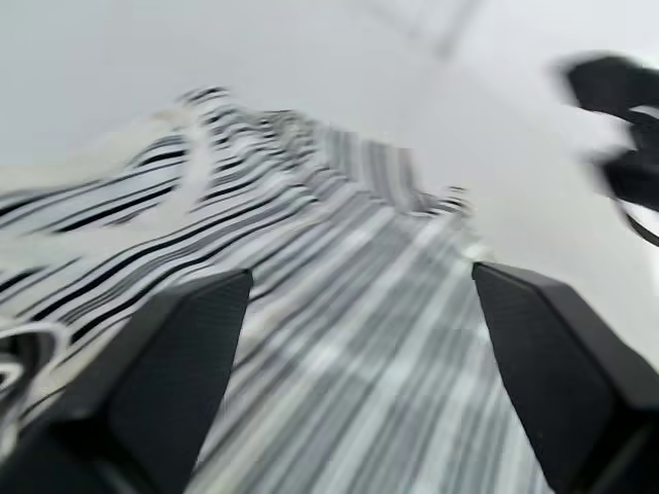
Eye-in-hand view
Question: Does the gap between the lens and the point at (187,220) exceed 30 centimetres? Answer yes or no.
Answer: No

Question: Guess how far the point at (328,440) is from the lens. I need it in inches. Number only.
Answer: 5.6

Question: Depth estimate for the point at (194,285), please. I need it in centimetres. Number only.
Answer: 7.6

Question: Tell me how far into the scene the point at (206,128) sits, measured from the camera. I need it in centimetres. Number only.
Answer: 24.9

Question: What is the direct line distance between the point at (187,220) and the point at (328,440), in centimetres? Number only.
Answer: 14.6

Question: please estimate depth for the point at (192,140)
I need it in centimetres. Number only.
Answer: 23.4

